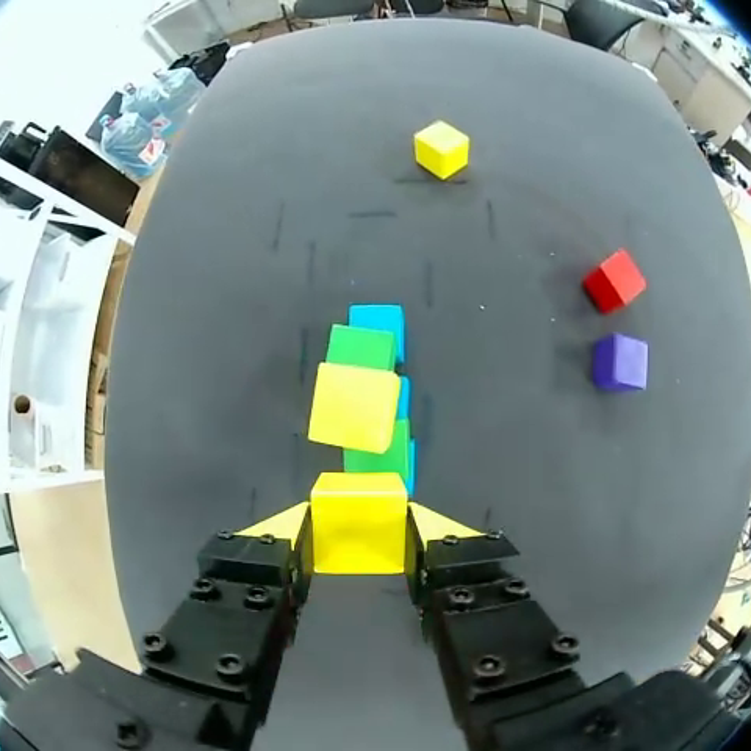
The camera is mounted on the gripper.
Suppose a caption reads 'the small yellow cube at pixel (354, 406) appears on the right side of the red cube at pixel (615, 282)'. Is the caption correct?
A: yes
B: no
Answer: B
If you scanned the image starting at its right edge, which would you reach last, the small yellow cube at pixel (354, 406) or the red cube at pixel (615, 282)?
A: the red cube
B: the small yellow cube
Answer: B
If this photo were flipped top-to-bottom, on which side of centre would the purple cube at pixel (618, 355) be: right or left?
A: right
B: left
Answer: A
